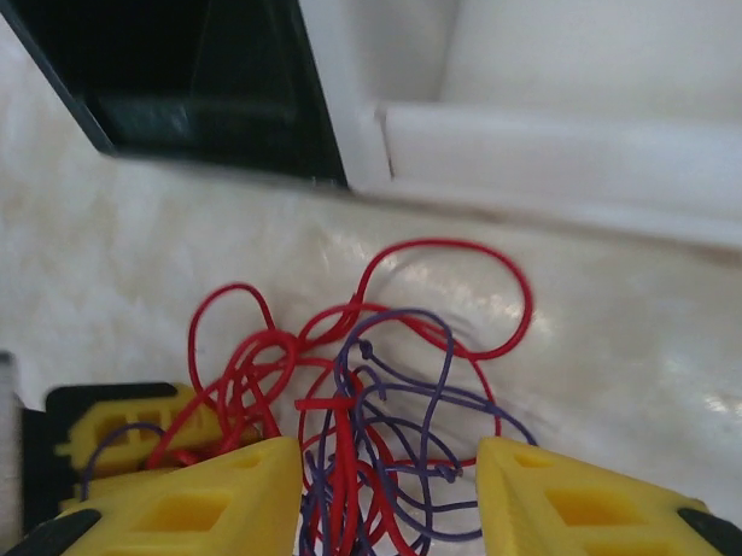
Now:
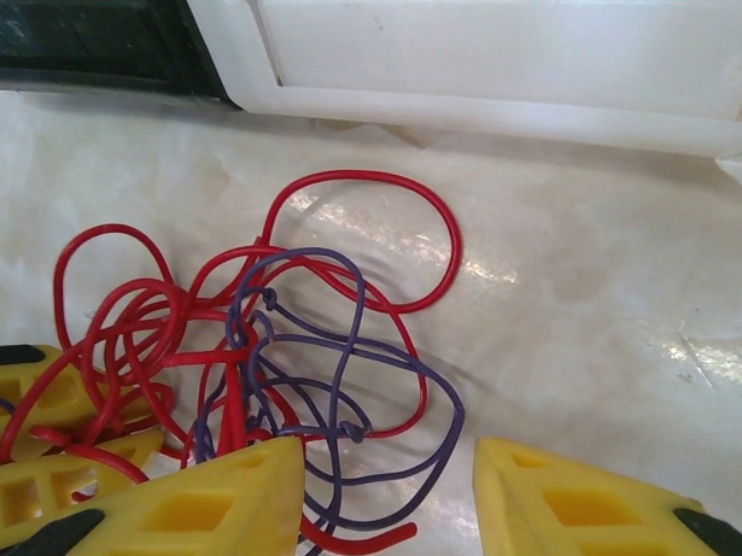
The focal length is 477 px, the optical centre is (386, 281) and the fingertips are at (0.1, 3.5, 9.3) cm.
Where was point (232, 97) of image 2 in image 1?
[350, 185]
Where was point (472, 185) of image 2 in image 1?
[540, 256]
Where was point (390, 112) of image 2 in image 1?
[480, 201]
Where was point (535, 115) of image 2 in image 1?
[598, 213]
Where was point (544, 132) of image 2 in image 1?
[605, 225]
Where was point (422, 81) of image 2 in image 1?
[509, 183]
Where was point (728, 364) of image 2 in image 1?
out of view
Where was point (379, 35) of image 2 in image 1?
[481, 151]
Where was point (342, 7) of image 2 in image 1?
[453, 130]
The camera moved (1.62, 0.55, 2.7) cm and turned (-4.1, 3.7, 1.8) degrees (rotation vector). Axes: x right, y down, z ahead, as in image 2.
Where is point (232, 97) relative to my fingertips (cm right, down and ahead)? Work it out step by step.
Same point in image 1: (350, 185)
Lens distortion: small
With the camera's turn undone = (350, 185) rotated by (4.1, -3.7, -1.8) degrees = (314, 150)
Parallax in x = 314 - 232 = 82 px
Pixels from centre = 314 - 386 = -72 px
Depth = (focal length * move right - pixels from centre * move ahead) / parallax = (477 * 1.62 - (-72) * 2.7) / 82 = (772.74 - (-194.4)) / 82 = 967.14 / 82 = 11.8 cm
Right of the camera = (x - centre x) * depth / focal length = (232 - 386) * 11.8 / 477 = -3.8 cm
Down from the camera = (y - centre y) * depth / focal length = (97 - 281) * 11.8 / 477 = -4.6 cm
From the fingertips = (right, down, depth) - fingertips = (-3.8, -4.6, 11.8) - (0.1, 3.5, 9.3) = (-3.9, -8.1, 2.5) cm
Between the fingers? no
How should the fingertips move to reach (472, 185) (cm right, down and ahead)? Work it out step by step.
Same point in image 1: (540, 256)
Lens distortion: small
With the camera's turn undone = (540, 256) rotated by (4.1, -3.7, -1.8) degrees = (506, 218)
Parallax in x = 506 - 472 = 34 px
Pixels from centre = 506 - 386 = 120 px
Depth = (focal length * move right - pixels from centre * move ahead) / parallax = (477 * 1.62 - 120 * 2.7) / 34 = (772.74 - 324) / 34 = 448.74 / 34 = 13.2 cm
Right of the camera = (x - centre x) * depth / focal length = (472 - 386) * 13.2 / 477 = 2.4 cm
Down from the camera = (y - centre y) * depth / focal length = (185 - 281) * 13.2 / 477 = -2.7 cm
From the fingertips = (right, down, depth) - fingertips = (2.4, -2.7, 13.2) - (0.1, 3.5, 9.3) = (2.3, -6.2, 3.9) cm
Between the fingers? no
